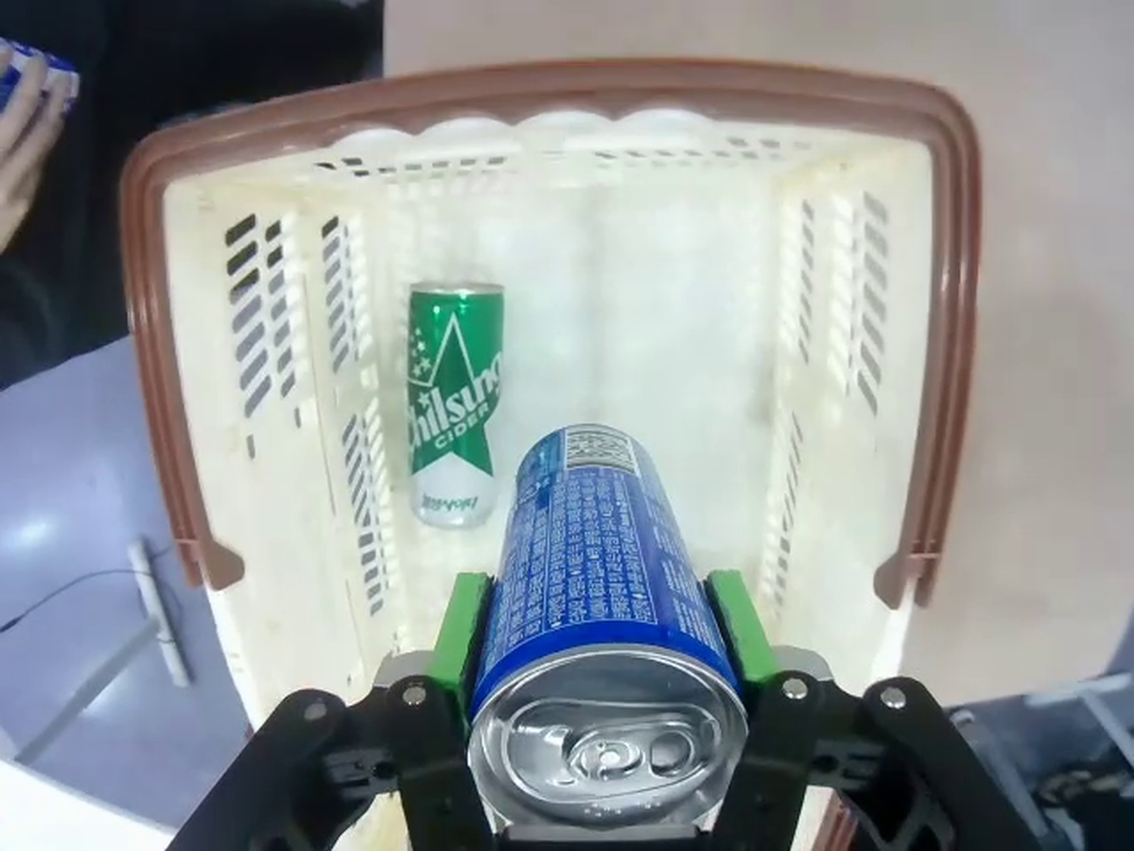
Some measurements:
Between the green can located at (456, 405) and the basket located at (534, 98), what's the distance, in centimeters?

20.6 cm

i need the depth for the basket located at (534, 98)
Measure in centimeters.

14.3 cm

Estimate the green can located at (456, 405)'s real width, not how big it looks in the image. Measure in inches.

1.8 in

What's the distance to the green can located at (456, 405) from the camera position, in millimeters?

332 mm

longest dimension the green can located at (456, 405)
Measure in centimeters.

13.1 cm

